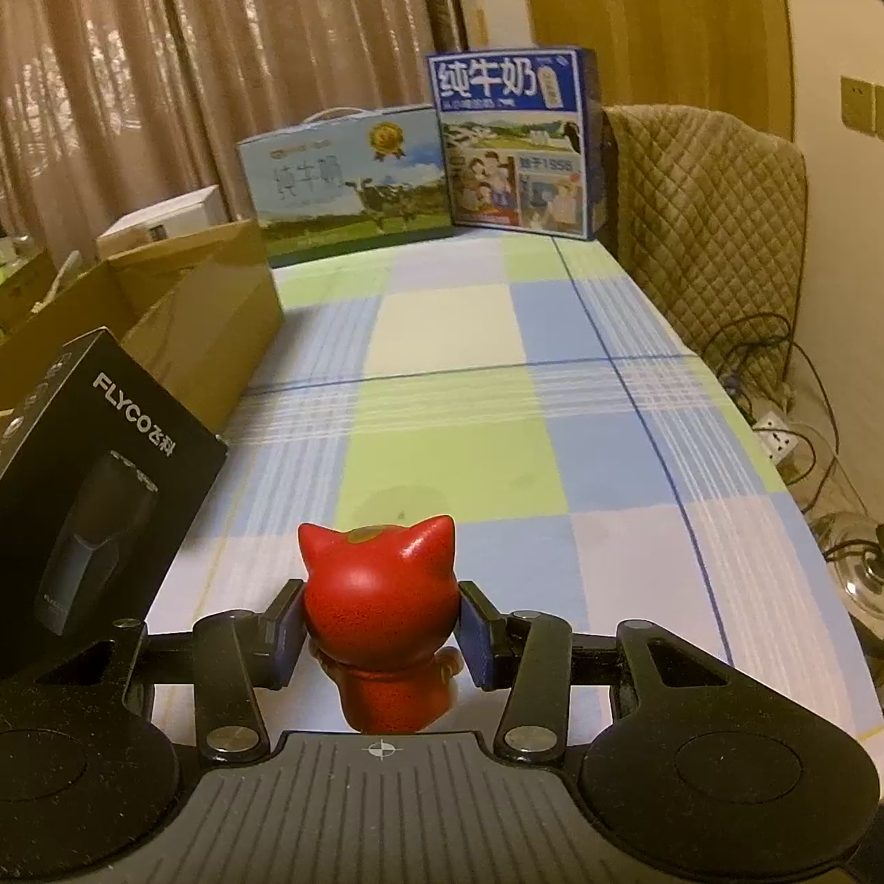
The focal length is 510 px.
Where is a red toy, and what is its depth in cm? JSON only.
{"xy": [380, 596], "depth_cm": 11.3}
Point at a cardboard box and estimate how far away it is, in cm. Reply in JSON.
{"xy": [353, 182], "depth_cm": 61.5}
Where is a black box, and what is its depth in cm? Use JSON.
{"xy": [100, 470], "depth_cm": 15.4}
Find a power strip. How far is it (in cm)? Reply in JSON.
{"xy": [773, 434], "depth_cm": 61.3}
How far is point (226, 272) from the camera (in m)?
0.42
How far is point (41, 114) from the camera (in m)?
1.15
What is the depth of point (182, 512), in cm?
18.1
